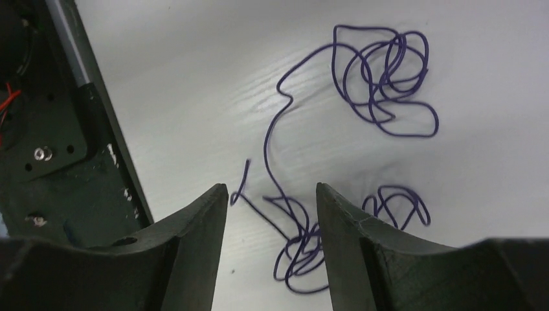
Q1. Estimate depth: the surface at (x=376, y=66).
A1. ~16.9 cm

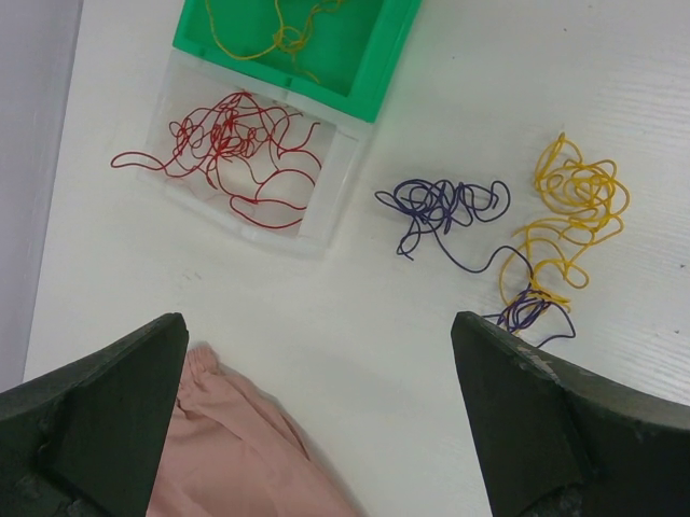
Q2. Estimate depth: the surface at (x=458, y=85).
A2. ~38.0 cm

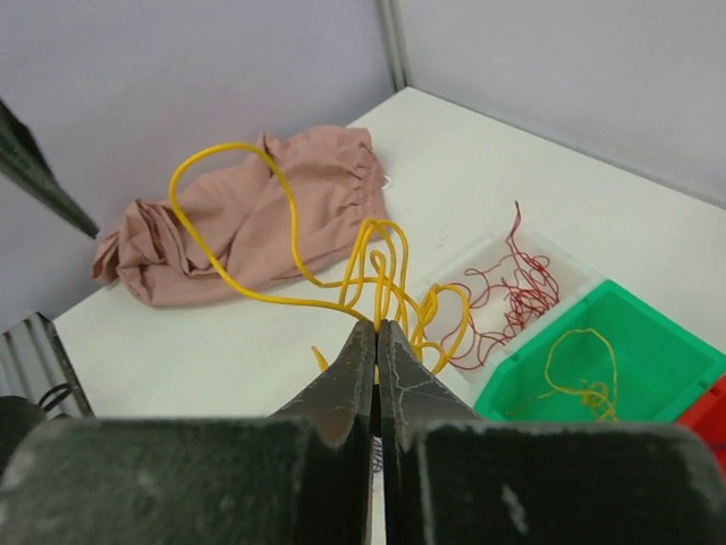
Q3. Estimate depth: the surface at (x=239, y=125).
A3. ~78.7 cm

